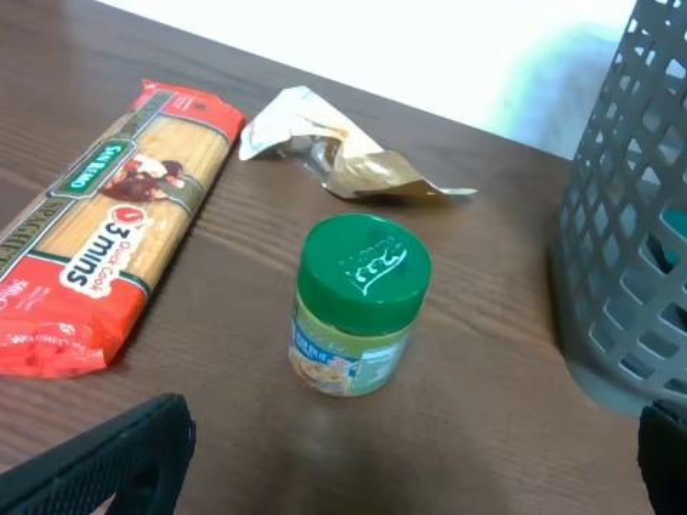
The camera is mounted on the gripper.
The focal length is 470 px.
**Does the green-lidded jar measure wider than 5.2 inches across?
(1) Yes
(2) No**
2

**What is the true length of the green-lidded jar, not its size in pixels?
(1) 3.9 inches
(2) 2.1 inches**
1

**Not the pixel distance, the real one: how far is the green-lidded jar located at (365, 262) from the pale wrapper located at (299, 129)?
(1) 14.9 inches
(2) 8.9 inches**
2

